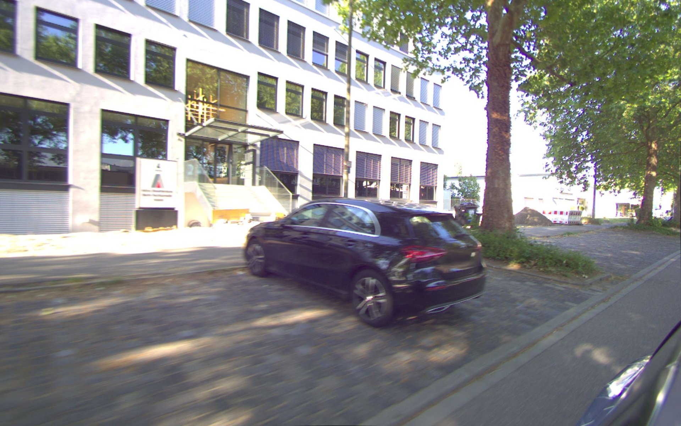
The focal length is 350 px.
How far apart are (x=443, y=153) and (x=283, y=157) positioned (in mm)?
16067

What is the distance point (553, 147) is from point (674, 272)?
19334 millimetres

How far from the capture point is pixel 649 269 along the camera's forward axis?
8.75m

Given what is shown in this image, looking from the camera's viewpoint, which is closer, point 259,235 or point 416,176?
point 259,235

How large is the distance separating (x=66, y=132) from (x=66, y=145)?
471 mm

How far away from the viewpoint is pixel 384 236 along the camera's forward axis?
160 inches

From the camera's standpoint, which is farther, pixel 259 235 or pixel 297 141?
pixel 297 141

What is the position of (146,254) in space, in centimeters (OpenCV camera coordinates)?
(-376, 86, 698)

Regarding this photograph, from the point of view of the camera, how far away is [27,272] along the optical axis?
5.04m

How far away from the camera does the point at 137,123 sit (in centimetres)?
1699

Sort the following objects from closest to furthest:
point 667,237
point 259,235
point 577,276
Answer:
point 259,235 → point 577,276 → point 667,237

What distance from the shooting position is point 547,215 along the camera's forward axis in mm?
29429

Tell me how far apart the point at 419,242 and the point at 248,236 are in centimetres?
355

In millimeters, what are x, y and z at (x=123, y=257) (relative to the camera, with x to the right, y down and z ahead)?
(-3926, 868, 6520)

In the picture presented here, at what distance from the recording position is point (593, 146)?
66.0 ft

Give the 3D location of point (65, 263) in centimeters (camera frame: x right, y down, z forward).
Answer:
(-453, 88, 589)

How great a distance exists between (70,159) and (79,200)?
157 cm

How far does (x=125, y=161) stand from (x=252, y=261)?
39.6ft

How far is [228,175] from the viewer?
18314mm

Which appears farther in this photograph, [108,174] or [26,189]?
[108,174]

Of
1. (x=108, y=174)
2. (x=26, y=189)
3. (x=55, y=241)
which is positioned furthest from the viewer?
(x=108, y=174)

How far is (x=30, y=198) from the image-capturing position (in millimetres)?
13068

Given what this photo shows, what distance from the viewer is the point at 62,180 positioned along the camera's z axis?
45.1ft
